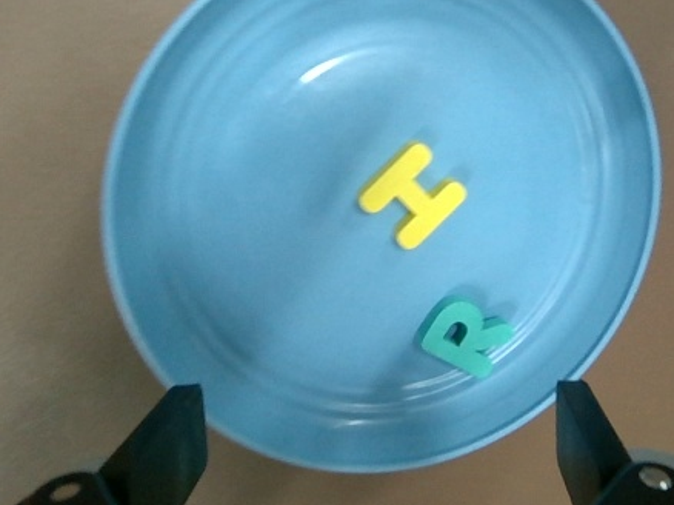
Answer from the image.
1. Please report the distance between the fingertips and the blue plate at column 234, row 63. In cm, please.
around 11.3 centimeters
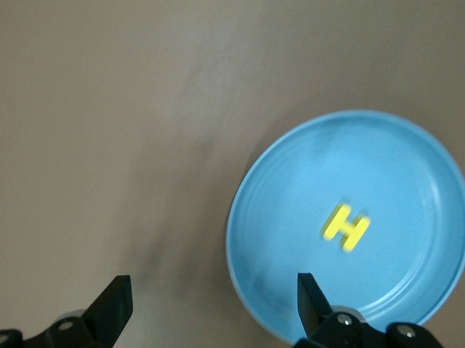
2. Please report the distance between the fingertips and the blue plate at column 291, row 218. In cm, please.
around 9.6 centimeters
